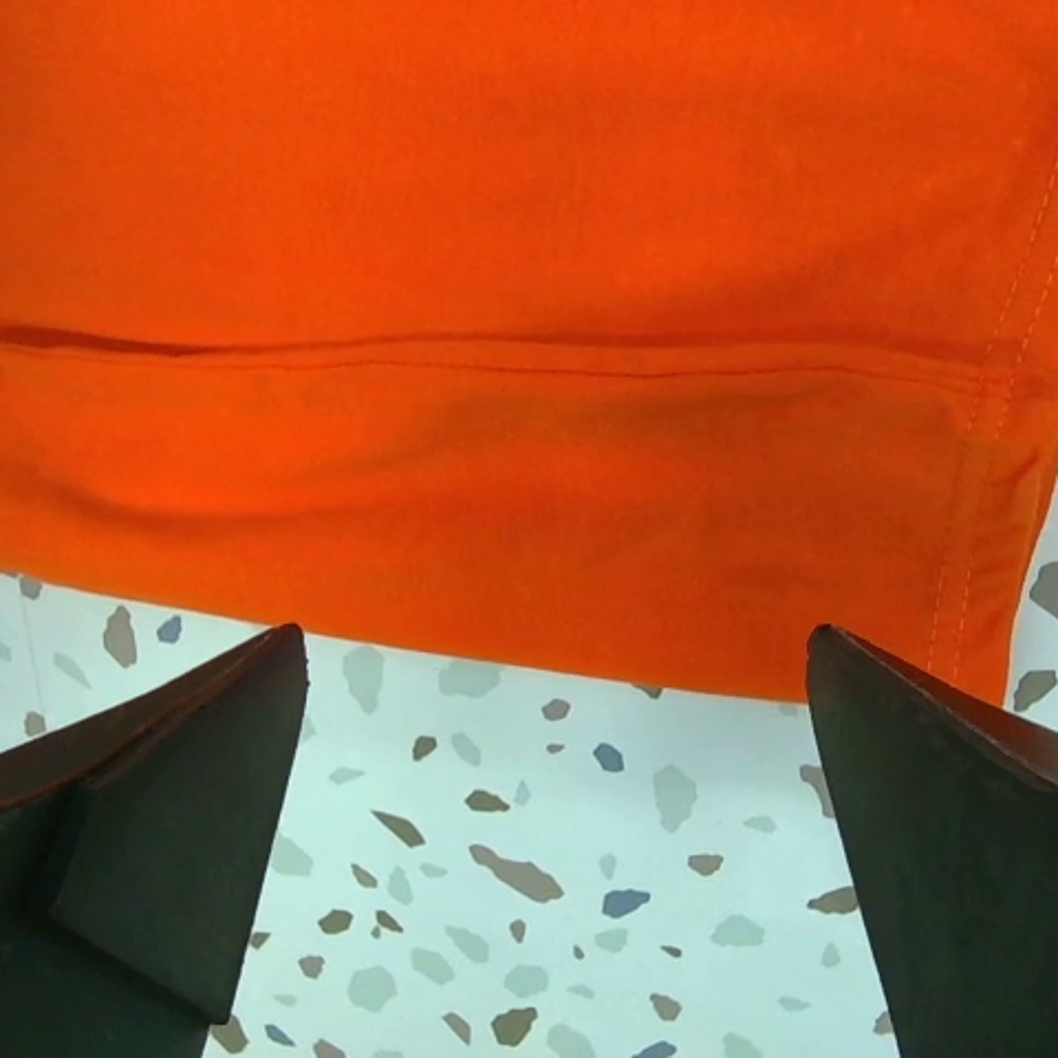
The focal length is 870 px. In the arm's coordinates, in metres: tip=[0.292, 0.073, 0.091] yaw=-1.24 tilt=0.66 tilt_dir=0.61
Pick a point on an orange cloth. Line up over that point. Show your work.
Orange cloth: pixel (629, 340)
Spot straight below the gripper: (622, 537)
Gap right in the image ≈ 0.002 m
Gap up in the image ≈ 0.050 m
Image right, in the arm's axes = (cos(yaw), sin(yaw)) = (cos(-1.24), sin(-1.24)) = (0.325, -0.946)
Image up, in the arm's axes = (-sin(yaw), cos(yaw)) = (0.946, 0.325)
Move = gap right · image right + gap up · image up = 0.002 · (0.325, -0.946) + 0.050 · (0.946, 0.325) = (0.048, 0.014) m
New position = tip + move = (0.292, 0.073) + (0.048, 0.014) = (0.340, 0.087) m
Distance to move = √(0.048² + 0.014²) = 0.050 m
Lined up before moving (within 0.02 m)? 0.050 ≥ 0.02, so no
